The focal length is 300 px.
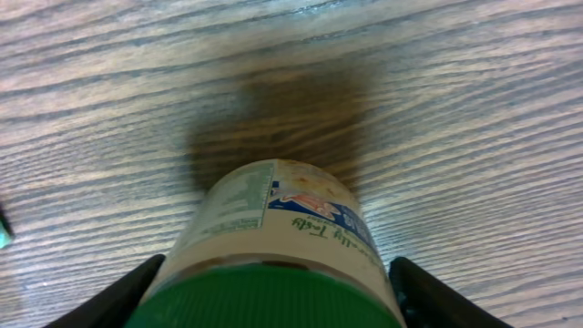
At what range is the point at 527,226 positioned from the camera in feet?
0.395

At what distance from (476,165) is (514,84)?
3.1 centimetres

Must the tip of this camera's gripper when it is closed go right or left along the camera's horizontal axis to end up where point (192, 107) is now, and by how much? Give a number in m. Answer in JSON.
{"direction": "left", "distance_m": 0.035}

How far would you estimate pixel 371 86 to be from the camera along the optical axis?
0.336 ft

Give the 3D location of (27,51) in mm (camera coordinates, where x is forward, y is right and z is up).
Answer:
(101, -90, 38)

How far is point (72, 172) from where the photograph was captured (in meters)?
0.117

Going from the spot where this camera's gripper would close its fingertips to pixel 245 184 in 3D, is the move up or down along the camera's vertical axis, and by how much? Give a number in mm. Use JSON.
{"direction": "up", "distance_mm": 28}

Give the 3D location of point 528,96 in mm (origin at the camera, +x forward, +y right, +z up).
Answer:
(102, 84, 23)

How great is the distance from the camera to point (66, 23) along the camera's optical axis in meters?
0.098

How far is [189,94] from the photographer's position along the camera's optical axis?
0.105m

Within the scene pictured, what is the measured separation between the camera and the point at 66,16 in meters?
0.097

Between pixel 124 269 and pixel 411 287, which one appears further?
pixel 124 269

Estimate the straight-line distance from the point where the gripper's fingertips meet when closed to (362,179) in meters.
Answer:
0.045

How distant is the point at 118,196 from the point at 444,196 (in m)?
0.131

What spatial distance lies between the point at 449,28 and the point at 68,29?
0.127 metres

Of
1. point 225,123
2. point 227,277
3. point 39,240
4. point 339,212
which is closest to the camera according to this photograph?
point 227,277

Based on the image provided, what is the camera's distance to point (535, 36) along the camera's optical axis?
9.6 cm

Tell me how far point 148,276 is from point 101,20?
84 mm

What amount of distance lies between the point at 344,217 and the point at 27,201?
0.130 metres

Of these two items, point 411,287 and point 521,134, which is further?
point 521,134

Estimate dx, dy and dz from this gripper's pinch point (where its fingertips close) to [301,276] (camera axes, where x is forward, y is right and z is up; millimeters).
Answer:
(-34, 3, 11)

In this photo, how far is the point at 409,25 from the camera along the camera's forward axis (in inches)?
3.76

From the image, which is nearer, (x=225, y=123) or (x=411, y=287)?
(x=411, y=287)

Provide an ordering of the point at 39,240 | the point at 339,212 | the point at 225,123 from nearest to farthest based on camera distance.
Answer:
the point at 339,212 < the point at 225,123 < the point at 39,240

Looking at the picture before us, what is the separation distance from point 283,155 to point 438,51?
0.064 meters

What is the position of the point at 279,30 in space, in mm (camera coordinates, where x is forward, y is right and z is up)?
(97, -3, 44)

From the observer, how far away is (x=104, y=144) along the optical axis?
11.2 cm
